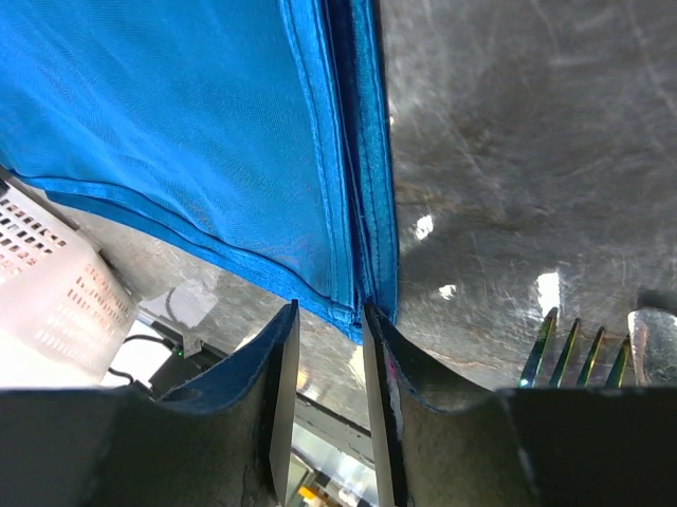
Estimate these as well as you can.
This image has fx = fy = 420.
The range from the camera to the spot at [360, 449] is 393 mm.
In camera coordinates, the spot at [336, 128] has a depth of 92 mm.
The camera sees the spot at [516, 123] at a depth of 71 mm.
